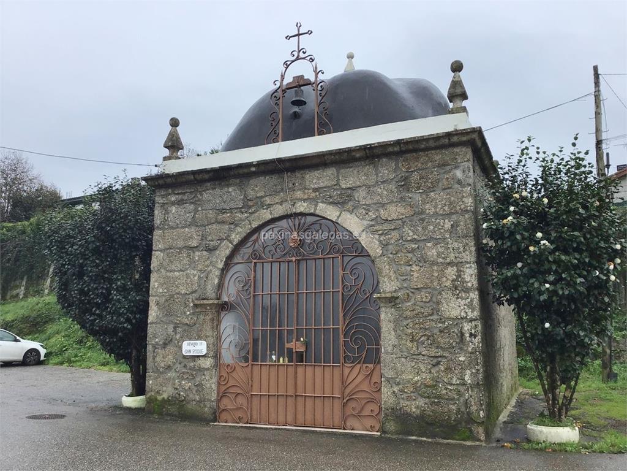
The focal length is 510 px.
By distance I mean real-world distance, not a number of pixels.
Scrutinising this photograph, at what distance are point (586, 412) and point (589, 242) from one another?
2.97m

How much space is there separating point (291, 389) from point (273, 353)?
0.47m

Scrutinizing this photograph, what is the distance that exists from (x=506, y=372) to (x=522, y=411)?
55 cm

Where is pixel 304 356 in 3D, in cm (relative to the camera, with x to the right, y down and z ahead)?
(-11, 141, 600)

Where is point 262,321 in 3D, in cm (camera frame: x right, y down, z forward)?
(-62, 104, 627)

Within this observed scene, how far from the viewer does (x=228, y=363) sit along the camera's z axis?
6.34 meters

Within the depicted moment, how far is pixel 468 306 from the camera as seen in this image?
5250 millimetres

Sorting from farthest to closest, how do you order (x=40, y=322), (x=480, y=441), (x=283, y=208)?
(x=40, y=322) → (x=283, y=208) → (x=480, y=441)

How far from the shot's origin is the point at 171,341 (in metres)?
6.57

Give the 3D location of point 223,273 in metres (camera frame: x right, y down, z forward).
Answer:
(-1.14, 0.48, 6.51)

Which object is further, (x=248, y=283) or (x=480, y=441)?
(x=248, y=283)

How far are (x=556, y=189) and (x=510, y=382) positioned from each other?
349 centimetres

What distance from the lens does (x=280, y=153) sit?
21.3 ft

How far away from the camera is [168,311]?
6672 mm

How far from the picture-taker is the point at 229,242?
21.3ft

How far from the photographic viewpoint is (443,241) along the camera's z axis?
549 centimetres

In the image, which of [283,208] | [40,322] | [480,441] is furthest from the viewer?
[40,322]

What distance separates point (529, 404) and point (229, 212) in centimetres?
509

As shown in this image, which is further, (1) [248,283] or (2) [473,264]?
(1) [248,283]

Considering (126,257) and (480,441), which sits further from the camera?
(126,257)

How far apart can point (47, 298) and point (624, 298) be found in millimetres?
18335

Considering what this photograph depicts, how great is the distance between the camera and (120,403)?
7719mm

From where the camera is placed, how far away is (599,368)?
435 inches
